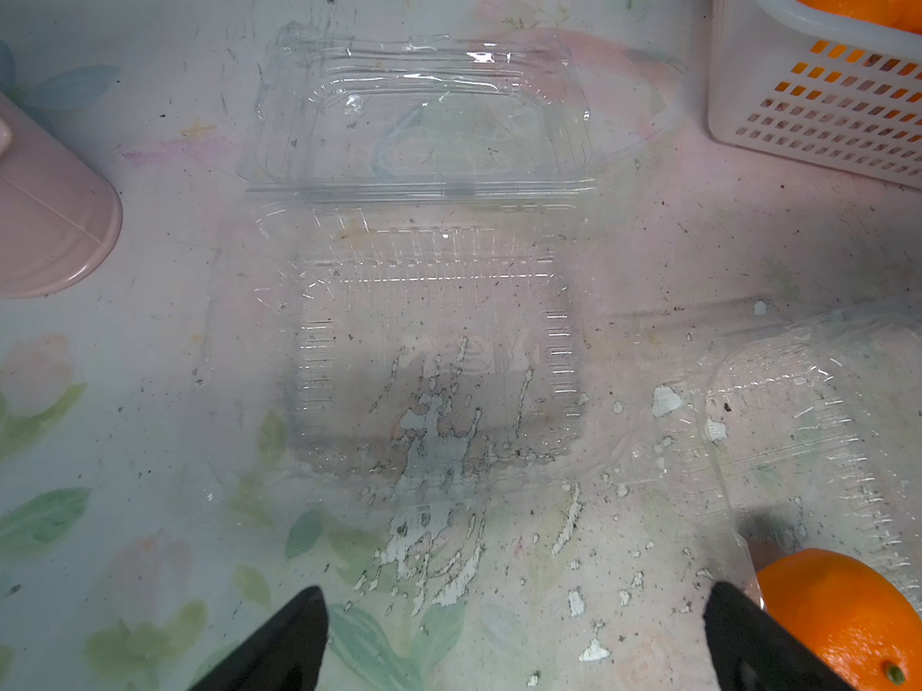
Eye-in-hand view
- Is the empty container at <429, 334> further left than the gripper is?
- Yes
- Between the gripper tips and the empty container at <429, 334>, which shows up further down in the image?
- The gripper tips
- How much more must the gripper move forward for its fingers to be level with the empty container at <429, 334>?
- Approx. 16.7cm
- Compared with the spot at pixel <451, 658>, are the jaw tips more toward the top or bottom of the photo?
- Top
